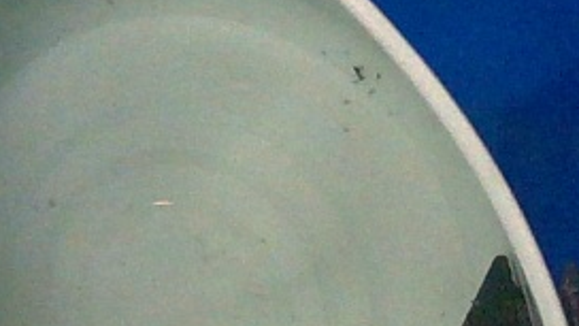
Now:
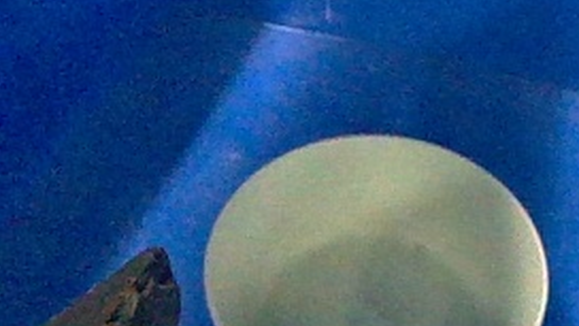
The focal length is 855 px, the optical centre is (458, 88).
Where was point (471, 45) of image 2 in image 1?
[535, 104]
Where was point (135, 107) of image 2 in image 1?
hidden
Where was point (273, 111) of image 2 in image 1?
hidden
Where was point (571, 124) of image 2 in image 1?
out of view
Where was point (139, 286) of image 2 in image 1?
on the gripper
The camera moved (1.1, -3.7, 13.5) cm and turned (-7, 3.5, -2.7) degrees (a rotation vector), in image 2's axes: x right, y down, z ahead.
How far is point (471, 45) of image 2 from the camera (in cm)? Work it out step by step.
Match in image 1: (535, 104)
Lens distortion: small
Without the rotation = (535, 104) rotated by (7, -3.5, 2.7) degrees = (484, 2)
Parallax in y = 2 − 45 = -43 px
Pixels from centre = 2 − 88 = -86 px
Depth = (focal length × move down − pixels from centre × move ahead) ÷ parallax = (855 × (-3.7) − (-86) × 13.5) ÷ (-43) = (-3163.5 − (-1161)) ÷ (-43) = -2002.5 ÷ (-43) = 46.6 cm
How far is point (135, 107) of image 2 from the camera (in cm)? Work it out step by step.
Match in image 1: hidden, so can't triangulate
Depth by eye ≈ 41.2 cm
